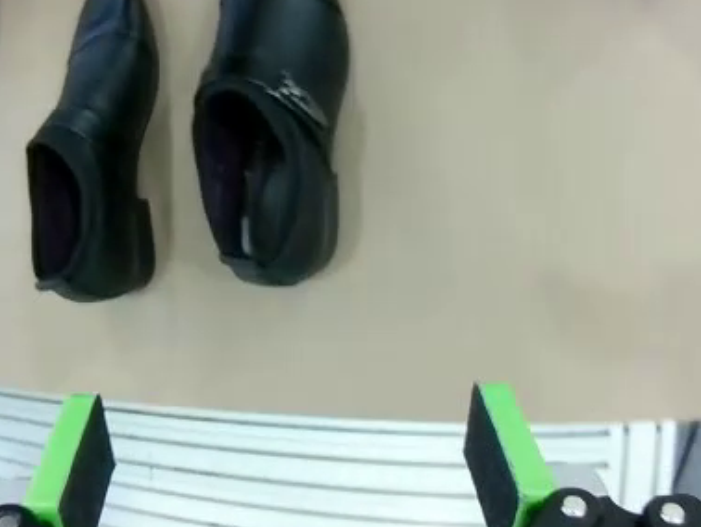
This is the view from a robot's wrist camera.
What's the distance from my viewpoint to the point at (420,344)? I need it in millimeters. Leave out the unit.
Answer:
466
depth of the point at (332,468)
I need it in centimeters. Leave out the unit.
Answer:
63.6
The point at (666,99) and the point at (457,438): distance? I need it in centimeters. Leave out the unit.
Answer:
34.4
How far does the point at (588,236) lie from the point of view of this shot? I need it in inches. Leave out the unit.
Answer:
16.8
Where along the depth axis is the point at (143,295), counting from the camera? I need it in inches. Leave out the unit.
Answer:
21.0
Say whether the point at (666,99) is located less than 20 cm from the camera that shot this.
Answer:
No
